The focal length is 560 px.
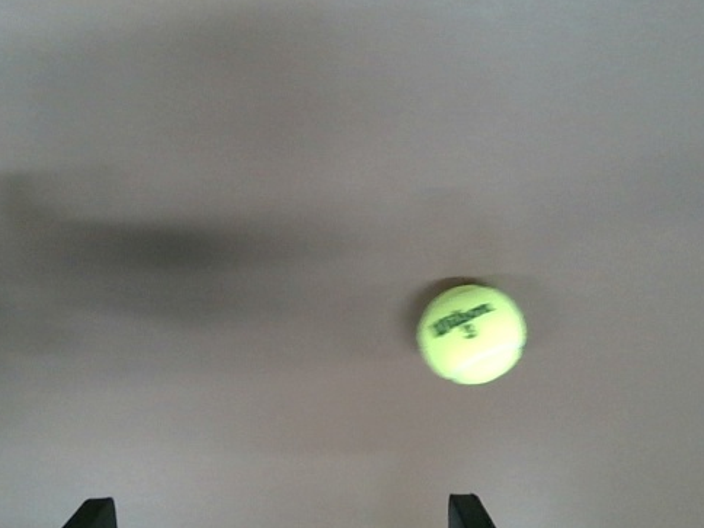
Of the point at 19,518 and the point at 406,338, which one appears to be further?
the point at 19,518

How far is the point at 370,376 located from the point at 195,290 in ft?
0.502

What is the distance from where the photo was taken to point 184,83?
1.159ft

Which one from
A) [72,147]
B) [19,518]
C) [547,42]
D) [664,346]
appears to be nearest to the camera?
[547,42]

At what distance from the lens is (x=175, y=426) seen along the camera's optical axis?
1.571 ft

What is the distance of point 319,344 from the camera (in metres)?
0.437

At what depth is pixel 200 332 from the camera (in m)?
0.435

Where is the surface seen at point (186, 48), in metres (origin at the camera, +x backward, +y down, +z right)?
(-0.345, -0.131, -0.101)

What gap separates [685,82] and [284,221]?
259 mm

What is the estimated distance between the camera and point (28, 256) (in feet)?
1.343

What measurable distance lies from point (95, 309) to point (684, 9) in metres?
0.435

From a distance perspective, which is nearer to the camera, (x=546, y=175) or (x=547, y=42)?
(x=547, y=42)

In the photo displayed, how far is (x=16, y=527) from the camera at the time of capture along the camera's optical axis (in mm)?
550

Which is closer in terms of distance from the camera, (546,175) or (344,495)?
(546,175)

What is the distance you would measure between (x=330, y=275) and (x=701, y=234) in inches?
9.90

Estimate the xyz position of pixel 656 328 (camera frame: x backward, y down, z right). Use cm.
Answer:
(-42.2, 4.7, 22.3)

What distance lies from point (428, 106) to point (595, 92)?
0.325ft

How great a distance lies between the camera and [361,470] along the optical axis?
495mm

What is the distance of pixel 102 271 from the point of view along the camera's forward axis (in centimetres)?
41.3

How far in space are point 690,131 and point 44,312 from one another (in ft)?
1.546

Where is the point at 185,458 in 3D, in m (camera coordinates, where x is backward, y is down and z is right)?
(-0.496, 0.178, -0.152)

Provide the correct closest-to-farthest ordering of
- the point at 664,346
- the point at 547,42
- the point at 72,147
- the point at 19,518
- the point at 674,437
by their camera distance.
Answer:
the point at 547,42 < the point at 72,147 < the point at 664,346 < the point at 674,437 < the point at 19,518

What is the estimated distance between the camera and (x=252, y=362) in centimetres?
44.6
